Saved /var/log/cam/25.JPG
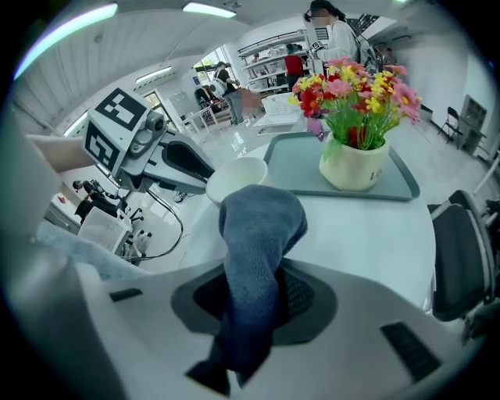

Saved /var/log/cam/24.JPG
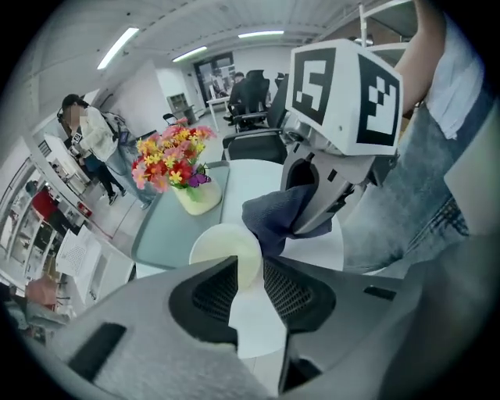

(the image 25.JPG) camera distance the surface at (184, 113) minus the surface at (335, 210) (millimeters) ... 3230
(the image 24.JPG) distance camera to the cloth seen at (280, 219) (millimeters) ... 127
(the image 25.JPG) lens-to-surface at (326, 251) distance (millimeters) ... 132
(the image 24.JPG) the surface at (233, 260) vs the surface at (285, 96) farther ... surface at (285, 96)
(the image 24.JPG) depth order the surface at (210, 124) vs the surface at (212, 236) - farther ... surface at (210, 124)
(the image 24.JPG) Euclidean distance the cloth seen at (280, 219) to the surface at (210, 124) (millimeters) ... 3933
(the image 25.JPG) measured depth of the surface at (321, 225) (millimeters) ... 156
